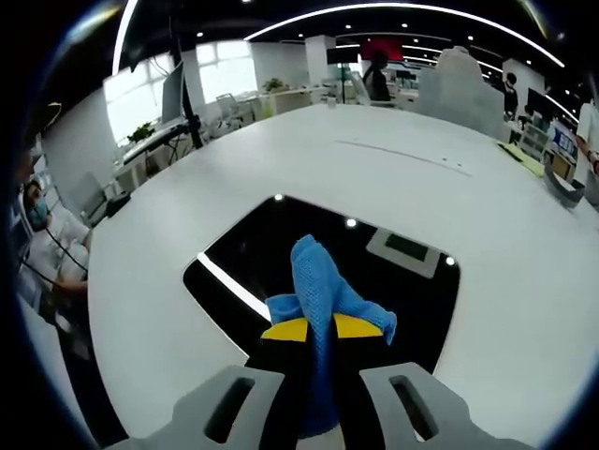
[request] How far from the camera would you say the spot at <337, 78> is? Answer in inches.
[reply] 114.3 in
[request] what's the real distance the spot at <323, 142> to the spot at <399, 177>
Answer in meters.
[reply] 0.205 m
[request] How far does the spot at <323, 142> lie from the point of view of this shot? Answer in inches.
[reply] 15.8 in
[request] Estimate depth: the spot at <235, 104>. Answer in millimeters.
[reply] 3211 mm
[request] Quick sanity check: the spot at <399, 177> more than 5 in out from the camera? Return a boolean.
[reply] True
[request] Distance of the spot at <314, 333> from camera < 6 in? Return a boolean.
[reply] True
